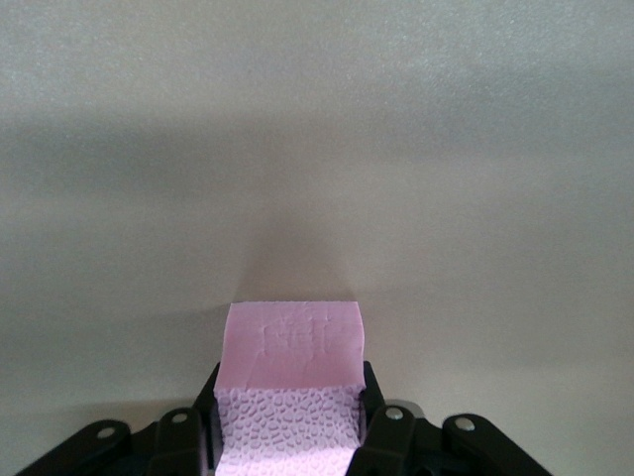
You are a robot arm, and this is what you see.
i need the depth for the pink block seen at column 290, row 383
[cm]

13.0 centimeters

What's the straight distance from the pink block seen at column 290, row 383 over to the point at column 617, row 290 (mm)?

167 millimeters

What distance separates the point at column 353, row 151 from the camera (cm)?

15.8 centimeters

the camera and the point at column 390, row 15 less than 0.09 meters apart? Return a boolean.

false

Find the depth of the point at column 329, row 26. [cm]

14.2 centimeters

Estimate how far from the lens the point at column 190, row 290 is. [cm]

17.8 centimeters

